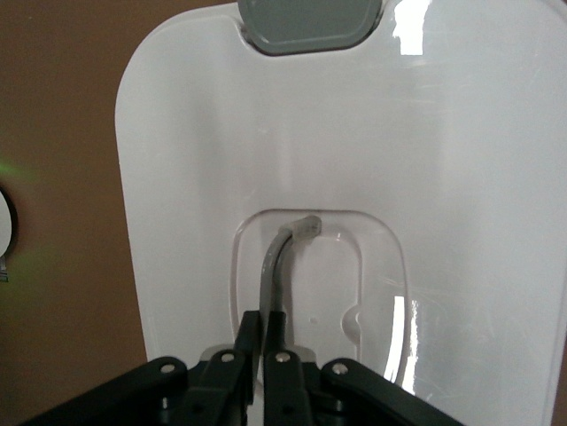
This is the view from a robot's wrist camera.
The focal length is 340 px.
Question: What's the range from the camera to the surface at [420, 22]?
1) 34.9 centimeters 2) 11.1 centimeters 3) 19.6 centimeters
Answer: 3

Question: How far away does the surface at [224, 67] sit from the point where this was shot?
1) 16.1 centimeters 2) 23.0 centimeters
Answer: 2

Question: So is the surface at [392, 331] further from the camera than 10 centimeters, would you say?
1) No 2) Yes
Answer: 2

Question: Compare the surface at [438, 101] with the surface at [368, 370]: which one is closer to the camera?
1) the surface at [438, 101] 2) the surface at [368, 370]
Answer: 2

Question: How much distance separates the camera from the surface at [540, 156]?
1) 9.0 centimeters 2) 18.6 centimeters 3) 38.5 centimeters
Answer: 2

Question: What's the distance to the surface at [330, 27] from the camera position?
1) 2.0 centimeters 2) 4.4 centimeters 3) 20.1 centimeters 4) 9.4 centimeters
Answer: 3

